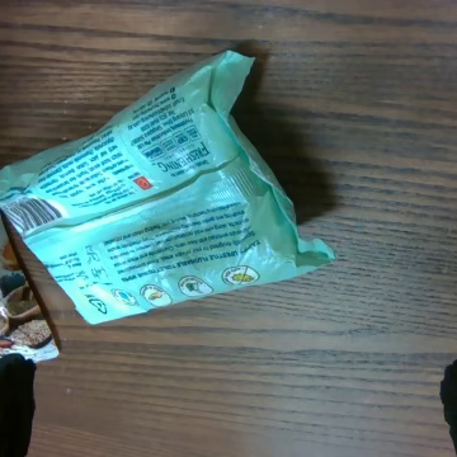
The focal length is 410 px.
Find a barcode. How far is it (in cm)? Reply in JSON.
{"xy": [29, 211], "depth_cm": 15.9}
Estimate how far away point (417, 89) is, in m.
0.12
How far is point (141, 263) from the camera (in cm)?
15.0
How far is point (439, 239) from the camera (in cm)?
14.7
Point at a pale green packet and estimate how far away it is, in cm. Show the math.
Position in the image: (147, 208)
Opposite edges: (114, 117), (190, 298)
Apparent size = sqrt((190 - 114)^2 + (298 - 117)^2) = 196 px
True size ≈ 6.8 cm
Depth = focal length * true size / apparent size = 410 * 6.8 / 196 = 14.2 cm
